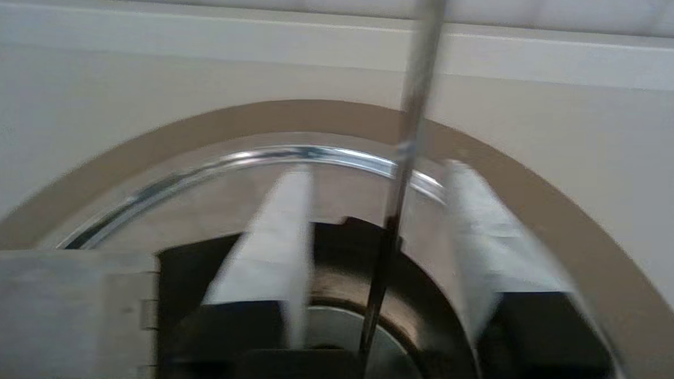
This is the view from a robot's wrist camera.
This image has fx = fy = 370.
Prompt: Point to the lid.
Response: [209, 208]

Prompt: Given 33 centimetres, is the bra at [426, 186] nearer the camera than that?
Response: I can't see the bra here.

